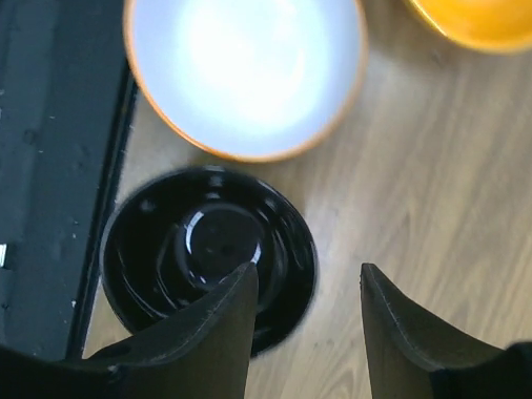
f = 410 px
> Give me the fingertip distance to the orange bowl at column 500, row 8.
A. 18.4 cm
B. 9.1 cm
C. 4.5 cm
A
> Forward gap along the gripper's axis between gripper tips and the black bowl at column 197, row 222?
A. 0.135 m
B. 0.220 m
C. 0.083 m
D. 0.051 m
C
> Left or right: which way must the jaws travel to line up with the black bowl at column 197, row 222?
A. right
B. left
B
